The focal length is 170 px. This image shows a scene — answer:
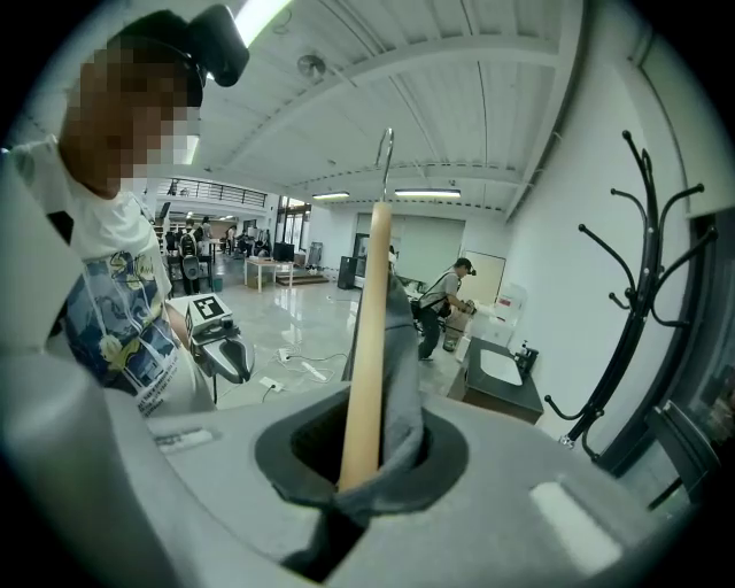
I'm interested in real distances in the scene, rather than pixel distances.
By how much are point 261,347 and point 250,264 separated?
3.388m

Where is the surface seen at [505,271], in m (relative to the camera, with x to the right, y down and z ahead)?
(2.785, -0.442, 2.995)

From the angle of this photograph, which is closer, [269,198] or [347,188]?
[347,188]

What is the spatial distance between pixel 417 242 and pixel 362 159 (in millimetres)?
2683

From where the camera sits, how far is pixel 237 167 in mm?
2748

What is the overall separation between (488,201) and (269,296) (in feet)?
17.482

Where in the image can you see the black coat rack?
(645, 275)

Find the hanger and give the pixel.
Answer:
(371, 343)

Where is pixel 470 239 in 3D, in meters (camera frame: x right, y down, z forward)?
(2.466, -1.318, 3.798)

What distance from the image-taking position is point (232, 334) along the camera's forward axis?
301 millimetres

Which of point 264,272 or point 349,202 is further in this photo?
point 349,202

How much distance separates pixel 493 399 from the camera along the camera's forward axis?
27.72 inches

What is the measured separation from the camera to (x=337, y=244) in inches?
219.27

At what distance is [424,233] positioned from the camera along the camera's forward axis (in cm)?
447.5

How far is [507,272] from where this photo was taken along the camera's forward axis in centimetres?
287.5

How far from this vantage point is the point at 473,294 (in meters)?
3.578

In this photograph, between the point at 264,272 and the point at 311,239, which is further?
the point at 311,239

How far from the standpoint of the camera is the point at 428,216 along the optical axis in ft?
14.012

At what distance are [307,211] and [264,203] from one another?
1.546 metres
